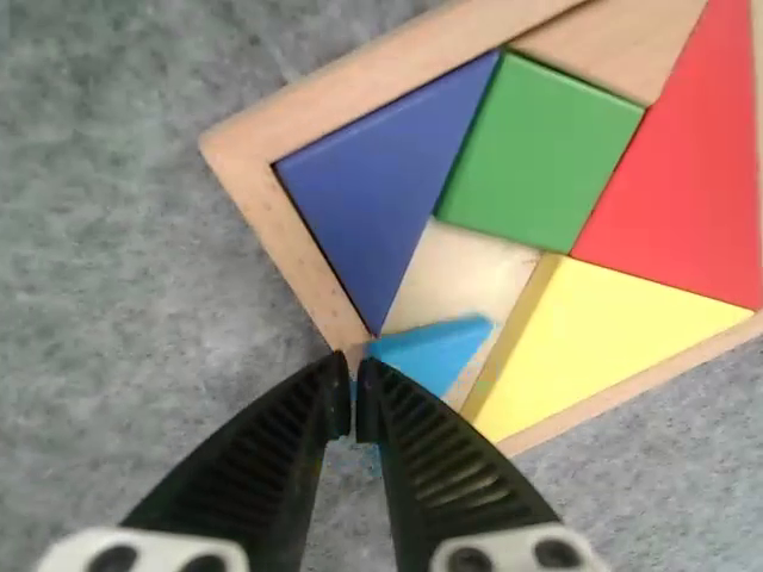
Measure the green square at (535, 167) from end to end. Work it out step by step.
True span ≈ 3.7 cm
Opposite edges: (505, 236), (574, 80)
Span in pixels = √((574 - 505)² + (236 - 80)²) = 171 px
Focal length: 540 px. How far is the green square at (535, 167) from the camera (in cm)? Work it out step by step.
Depth = focal length · true span / span in pixels = 540 · 3.7 / 171 = 11.7 cm
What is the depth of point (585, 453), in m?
0.189
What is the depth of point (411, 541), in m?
0.083
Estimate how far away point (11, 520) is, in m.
0.144
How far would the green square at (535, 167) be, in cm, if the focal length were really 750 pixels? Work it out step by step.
Depth = focal length · true span / span in pixels = 750 · 3.7 / 171 = 16.2 cm
